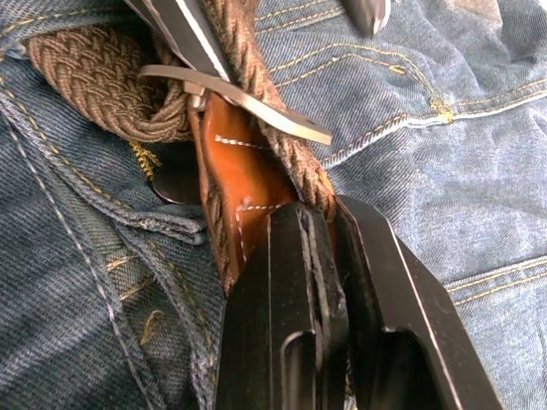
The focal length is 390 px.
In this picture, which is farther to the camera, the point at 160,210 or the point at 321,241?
the point at 160,210

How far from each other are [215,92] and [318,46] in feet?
0.29

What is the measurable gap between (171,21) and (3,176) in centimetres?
5.3

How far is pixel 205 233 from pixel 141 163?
0.087 feet

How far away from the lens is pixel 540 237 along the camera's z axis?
0.677ft

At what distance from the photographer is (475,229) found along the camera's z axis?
0.595 ft

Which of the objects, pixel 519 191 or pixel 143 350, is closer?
pixel 143 350

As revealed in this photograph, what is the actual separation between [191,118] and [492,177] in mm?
175

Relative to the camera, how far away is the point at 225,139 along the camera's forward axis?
0.10 metres

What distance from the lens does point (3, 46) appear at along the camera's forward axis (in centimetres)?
9.3

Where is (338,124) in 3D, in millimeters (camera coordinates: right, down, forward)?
(25, -31, 151)

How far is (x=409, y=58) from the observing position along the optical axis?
0.20 m

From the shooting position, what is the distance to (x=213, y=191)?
0.303ft

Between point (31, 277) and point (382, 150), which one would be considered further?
point (382, 150)

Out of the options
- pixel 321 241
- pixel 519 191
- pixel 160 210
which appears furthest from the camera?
pixel 519 191

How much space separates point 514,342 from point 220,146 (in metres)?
0.16

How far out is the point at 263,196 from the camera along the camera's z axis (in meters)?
0.10

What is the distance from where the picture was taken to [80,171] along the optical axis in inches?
3.85

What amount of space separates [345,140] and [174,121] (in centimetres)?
7.5

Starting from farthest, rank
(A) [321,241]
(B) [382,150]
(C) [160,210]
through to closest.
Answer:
1. (B) [382,150]
2. (C) [160,210]
3. (A) [321,241]

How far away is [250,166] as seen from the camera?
97 millimetres

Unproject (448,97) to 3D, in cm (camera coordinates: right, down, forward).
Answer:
(9.2, -5.7, 20.4)

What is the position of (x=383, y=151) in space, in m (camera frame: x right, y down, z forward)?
(0.044, -0.021, 0.154)
